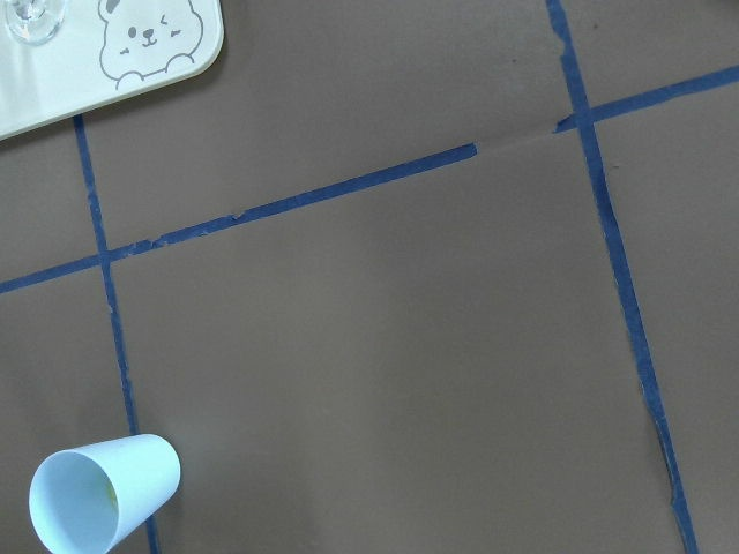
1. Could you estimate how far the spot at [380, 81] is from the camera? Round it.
About 39 cm.
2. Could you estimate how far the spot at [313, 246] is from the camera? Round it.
About 41 cm.
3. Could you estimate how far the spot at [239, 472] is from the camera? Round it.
About 42 cm.
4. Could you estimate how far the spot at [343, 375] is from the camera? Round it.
About 40 cm.
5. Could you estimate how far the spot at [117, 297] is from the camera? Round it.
About 45 cm.
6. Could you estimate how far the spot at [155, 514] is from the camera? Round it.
About 44 cm.
